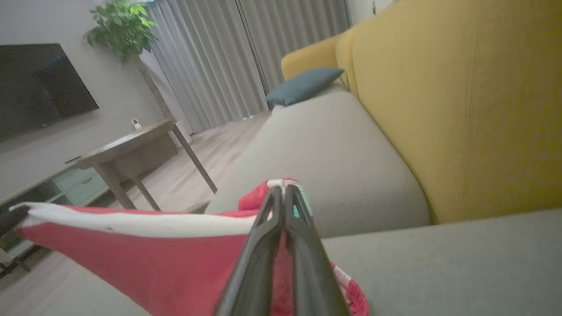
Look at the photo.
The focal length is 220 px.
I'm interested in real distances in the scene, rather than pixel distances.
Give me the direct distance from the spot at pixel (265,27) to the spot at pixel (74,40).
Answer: 2347 millimeters
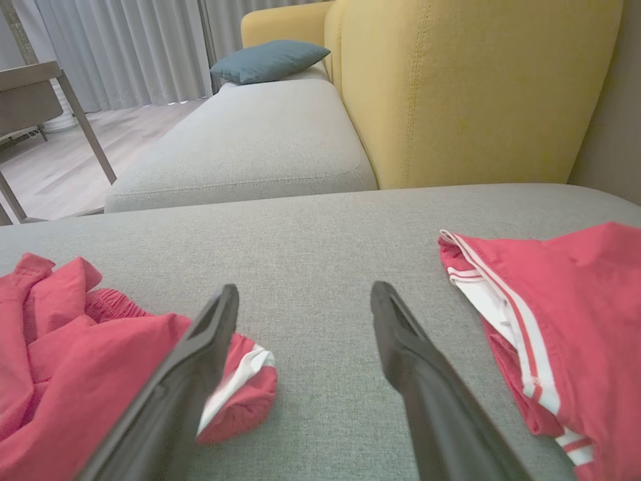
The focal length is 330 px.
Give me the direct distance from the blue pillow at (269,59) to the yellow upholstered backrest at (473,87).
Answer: 1343 millimeters
